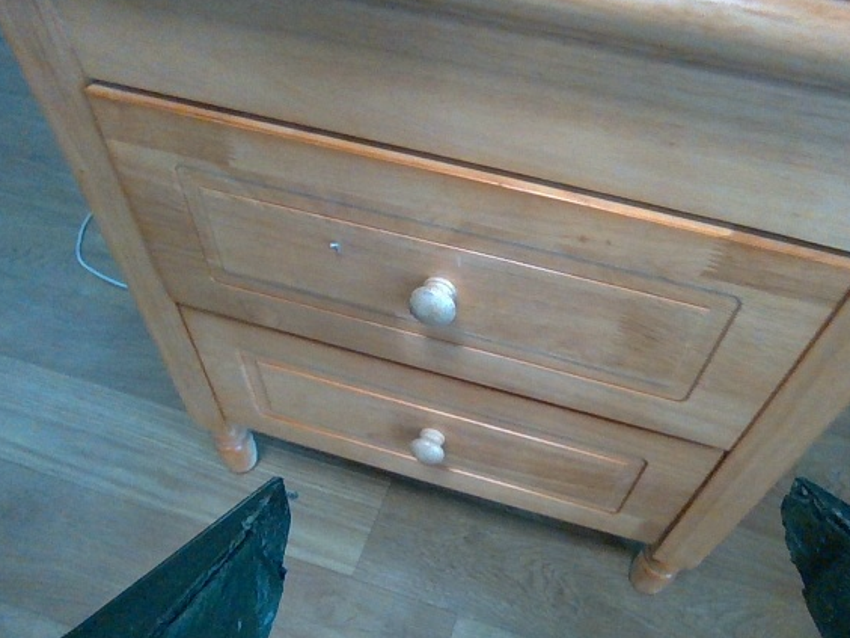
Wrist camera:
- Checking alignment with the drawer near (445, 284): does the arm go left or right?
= left
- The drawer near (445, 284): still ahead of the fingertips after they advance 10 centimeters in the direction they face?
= Yes
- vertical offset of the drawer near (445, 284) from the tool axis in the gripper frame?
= Down by 5.5 centimeters
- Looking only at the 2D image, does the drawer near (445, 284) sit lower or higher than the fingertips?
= Higher
